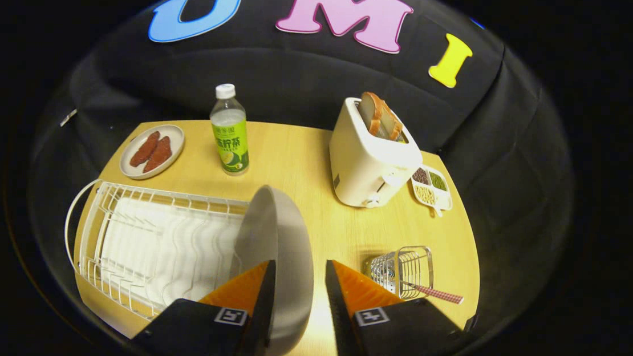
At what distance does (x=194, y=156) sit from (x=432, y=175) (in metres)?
0.640

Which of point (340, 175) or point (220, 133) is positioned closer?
point (220, 133)

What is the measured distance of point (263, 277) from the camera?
104 mm

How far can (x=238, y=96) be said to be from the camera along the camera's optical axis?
45.9cm

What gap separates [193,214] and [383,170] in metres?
0.333

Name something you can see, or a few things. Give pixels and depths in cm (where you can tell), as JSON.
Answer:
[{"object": "green-labelled bottle", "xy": [230, 133], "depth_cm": 27.0}, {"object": "grey plate", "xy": [283, 246]}, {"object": "white wire dish rack", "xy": [151, 246]}, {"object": "wooden table", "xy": [300, 166], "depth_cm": 41.1}, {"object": "small wire basket", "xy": [400, 272]}]

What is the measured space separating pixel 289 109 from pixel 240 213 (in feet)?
1.262

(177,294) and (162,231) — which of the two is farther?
(162,231)

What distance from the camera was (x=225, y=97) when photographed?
23.0 cm

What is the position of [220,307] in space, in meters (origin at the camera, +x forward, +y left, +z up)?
(0.058, 0.044, -0.069)

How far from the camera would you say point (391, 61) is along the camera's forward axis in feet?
1.346

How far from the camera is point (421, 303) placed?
6.0 centimetres

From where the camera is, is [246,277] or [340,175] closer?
[246,277]

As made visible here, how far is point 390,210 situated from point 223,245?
33.8cm

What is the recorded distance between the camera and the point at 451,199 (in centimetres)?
43.6

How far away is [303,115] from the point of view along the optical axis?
0.547 metres

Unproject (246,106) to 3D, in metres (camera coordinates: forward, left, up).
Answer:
(0.496, 0.204, 0.248)

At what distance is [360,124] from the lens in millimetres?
300
